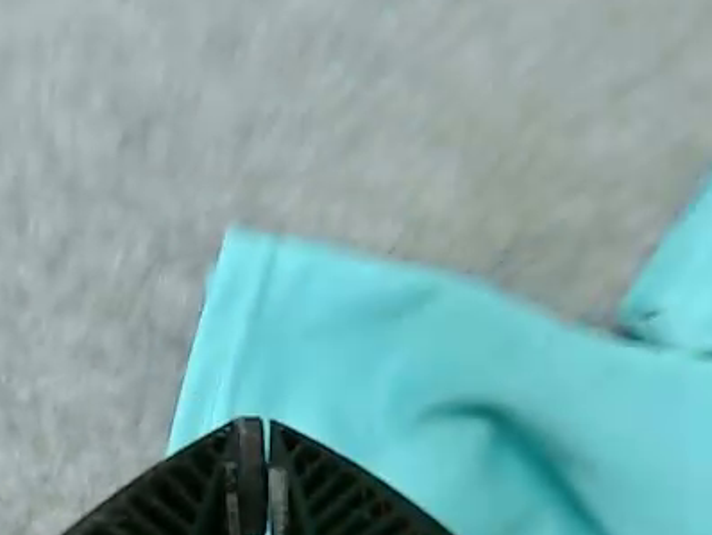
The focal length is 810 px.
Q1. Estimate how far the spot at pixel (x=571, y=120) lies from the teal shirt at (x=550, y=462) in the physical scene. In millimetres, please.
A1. Around 142 millimetres.

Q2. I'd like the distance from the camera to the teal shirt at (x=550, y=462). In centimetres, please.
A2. 29.3 centimetres from the camera.

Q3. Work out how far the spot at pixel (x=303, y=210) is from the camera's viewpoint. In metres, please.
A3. About 0.307 metres.

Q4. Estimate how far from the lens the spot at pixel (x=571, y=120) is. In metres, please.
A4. About 0.347 metres.

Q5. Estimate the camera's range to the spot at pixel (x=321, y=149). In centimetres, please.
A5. That's 31.4 centimetres.

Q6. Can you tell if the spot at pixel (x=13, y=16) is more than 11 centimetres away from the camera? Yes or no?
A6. Yes.

